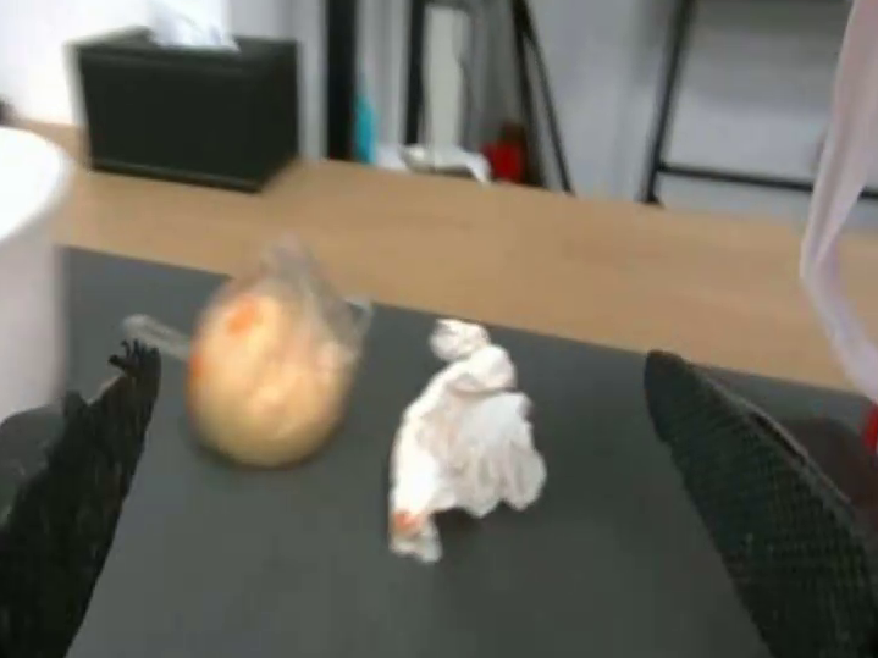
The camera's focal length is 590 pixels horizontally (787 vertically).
### Looking at this picture, how long is the black tissue box seen at column 189, row 115, in inches? Round it.
around 9 in

